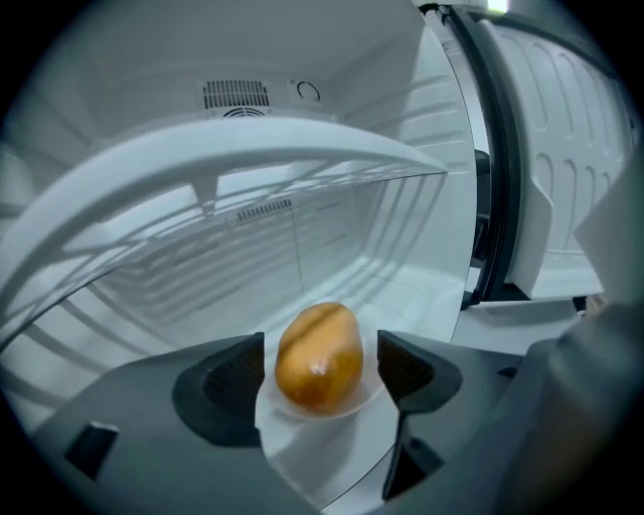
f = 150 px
**Question:** If I'm looking through this camera, how far away is the surface at x=368, y=290? Give it in centimetres.
**Answer:** 23.4 cm from the camera.

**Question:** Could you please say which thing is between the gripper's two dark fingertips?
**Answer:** A rounded orange-brown object

**Question:** Any idea how far the white fridge @ x=302, y=250 is from the surface at x=445, y=159? Give it in centimetres.
**Answer:** Roughly 24.1 cm in a straight line.

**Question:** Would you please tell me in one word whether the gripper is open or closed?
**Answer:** Open

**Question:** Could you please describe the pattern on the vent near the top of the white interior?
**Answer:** It has rows of narrow, parallel dark slots.

**Question:** The white fridge @ x=302, y=250: less than 11 cm from camera? Return a boolean.
**Answer:** false

